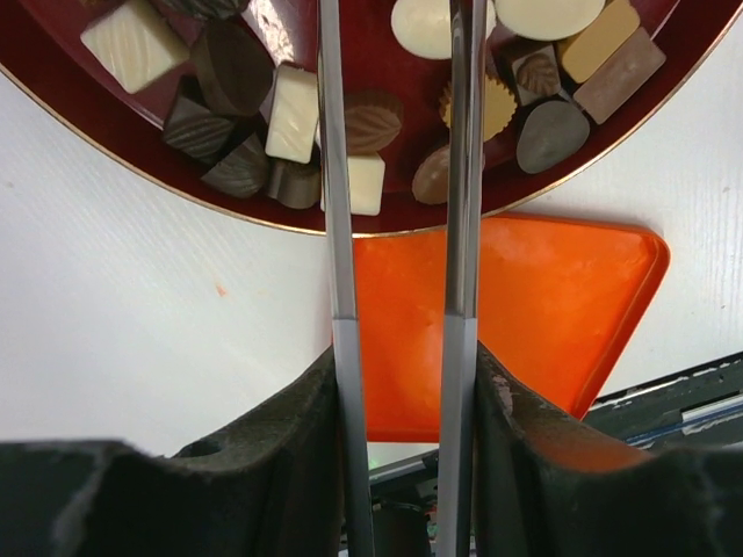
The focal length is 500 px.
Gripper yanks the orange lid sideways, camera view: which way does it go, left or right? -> left
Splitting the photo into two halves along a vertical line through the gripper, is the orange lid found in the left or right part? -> right
